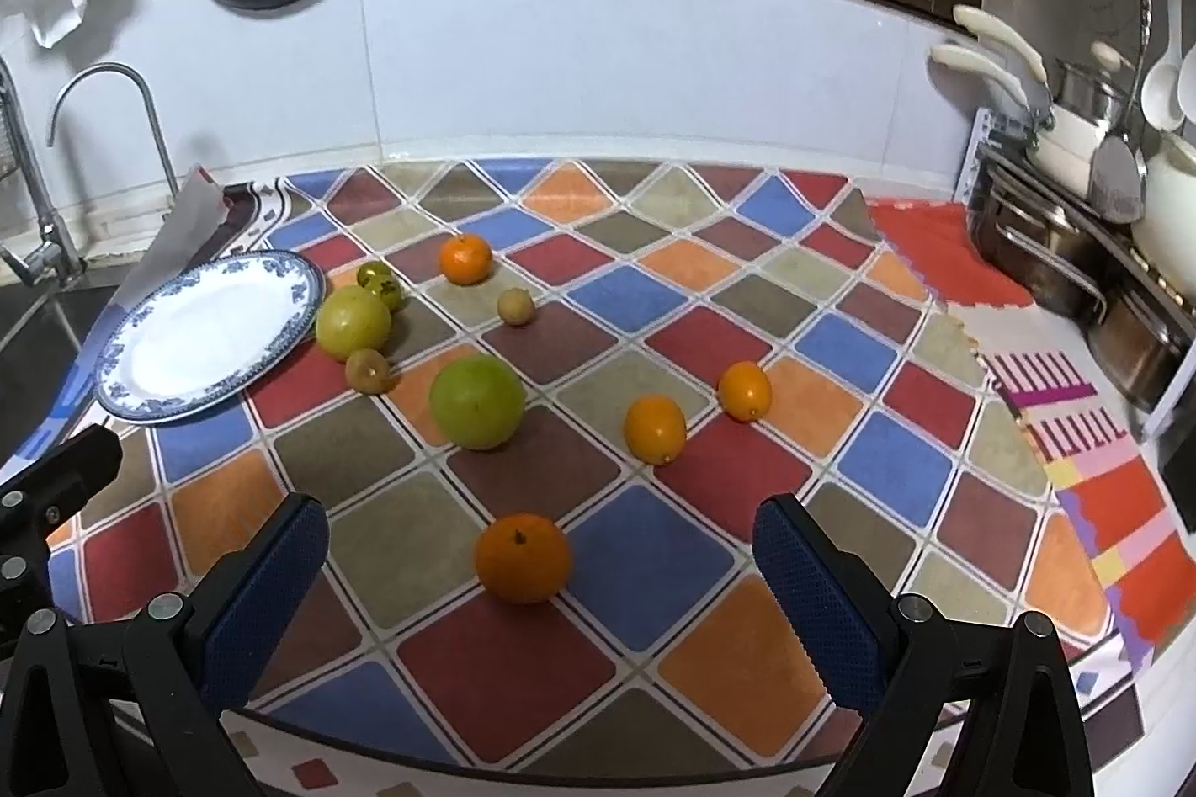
depth of the big green fruit located at (474, 395)	25.7 cm
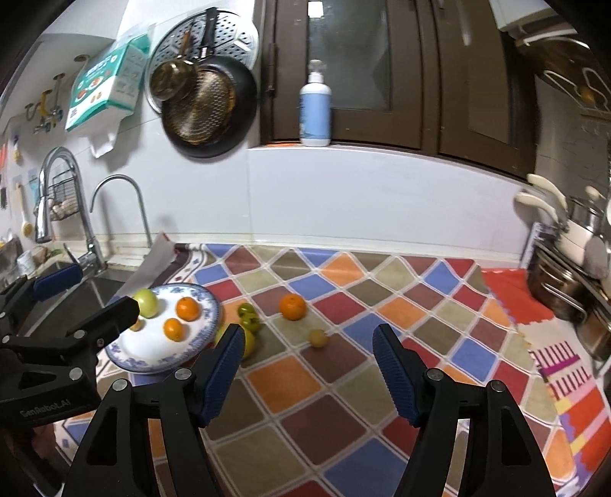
depth of the orange located at (293, 307)	34.9 cm
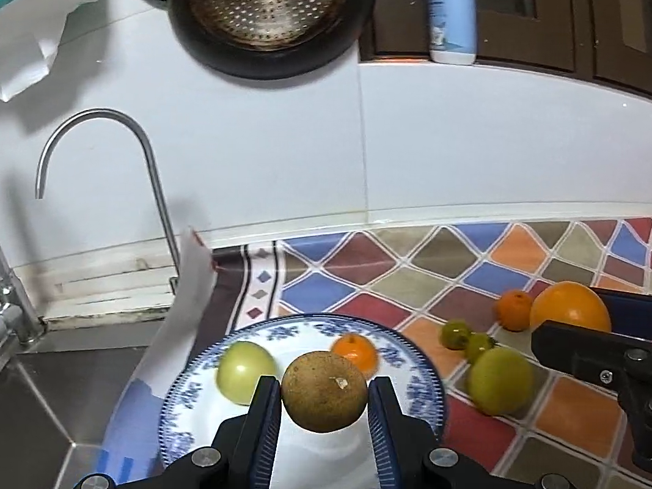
depth of the blue-and-white patterned china plate	22.2 cm
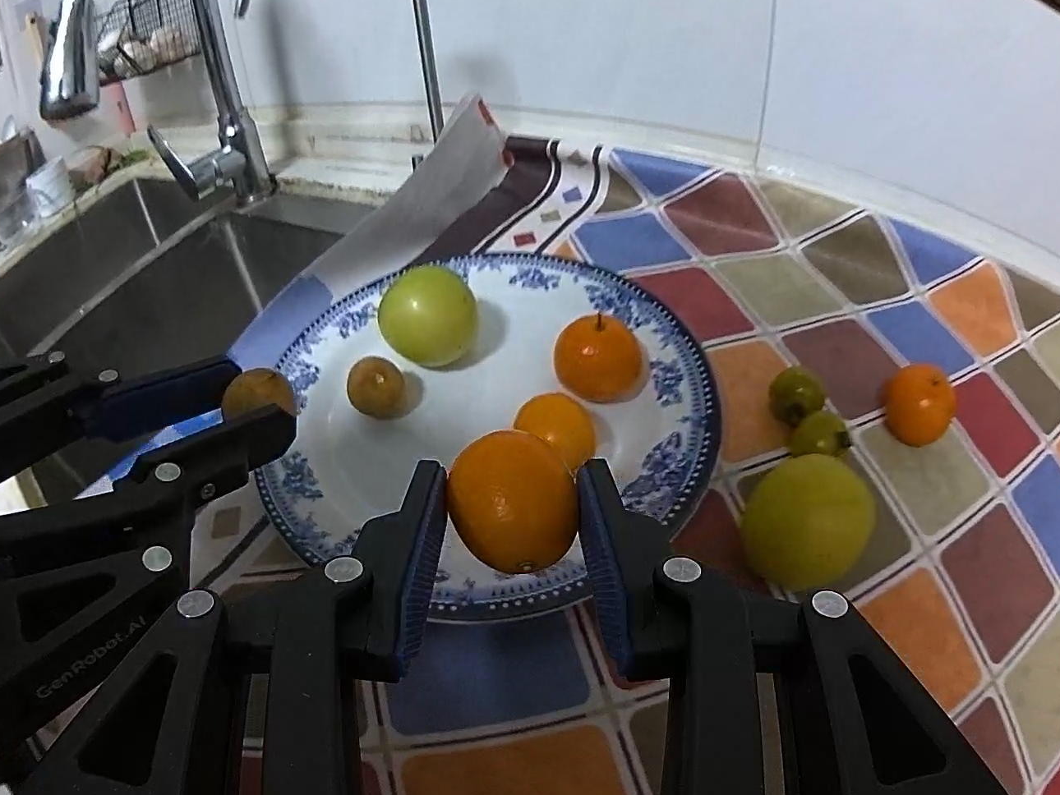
depth of the large yellow-green fruit located at (807, 523)	13.9 cm
